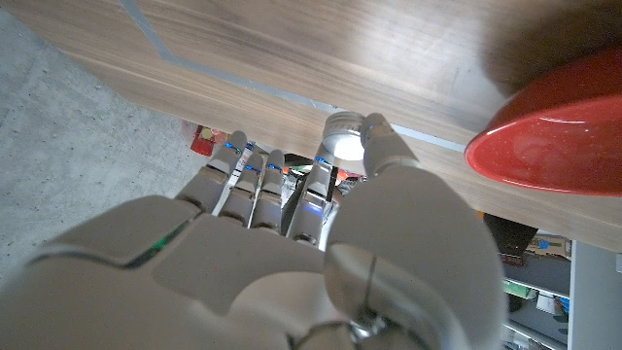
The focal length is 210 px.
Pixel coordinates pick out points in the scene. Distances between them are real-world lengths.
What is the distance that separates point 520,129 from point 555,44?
87mm

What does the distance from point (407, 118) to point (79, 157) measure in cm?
61.4

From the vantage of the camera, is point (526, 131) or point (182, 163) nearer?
point (526, 131)

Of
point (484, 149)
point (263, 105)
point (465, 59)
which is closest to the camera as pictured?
point (465, 59)

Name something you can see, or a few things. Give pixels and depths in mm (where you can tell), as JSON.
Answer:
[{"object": "small white bottle cap", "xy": [342, 134]}, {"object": "bowl", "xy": [554, 127], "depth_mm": 202}]

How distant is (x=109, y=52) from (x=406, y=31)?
403 millimetres

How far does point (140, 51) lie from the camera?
0.944ft

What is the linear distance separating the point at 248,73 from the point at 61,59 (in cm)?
37.0

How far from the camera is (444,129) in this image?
0.266 metres

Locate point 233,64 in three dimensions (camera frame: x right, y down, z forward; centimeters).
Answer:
(-8.8, -12.8, 25.9)

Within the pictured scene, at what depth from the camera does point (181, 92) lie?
379 millimetres

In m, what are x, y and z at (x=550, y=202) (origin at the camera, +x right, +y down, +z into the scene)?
(0.435, 0.037, 0.384)

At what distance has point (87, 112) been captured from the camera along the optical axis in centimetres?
43.4

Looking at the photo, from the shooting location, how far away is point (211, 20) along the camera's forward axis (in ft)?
0.670

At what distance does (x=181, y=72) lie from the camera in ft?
1.025

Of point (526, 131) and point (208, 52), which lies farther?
point (208, 52)

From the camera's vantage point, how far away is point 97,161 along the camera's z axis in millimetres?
481

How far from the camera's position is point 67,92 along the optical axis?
39.0cm
